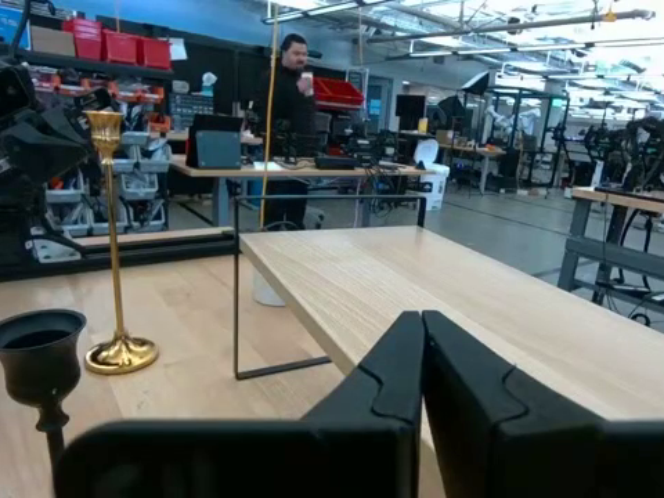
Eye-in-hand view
Question: What depth does the camera see the spot at pixel 143,111 at? Report lengths in cm. Roughly is fine.
Answer: The distance between the camera and the spot at pixel 143,111 comes out to 218 centimeters.

Question: Is the spot at pixel 566,394 more remote from the camera than the spot at pixel 479,364? Answer yes or no.
Answer: yes

Question: In this picture, how far from the camera is the spot at pixel 165,112? Report lengths in cm. Roughly is fine.
Answer: Relative to the camera, the spot at pixel 165,112 sits at a depth of 227 centimeters.

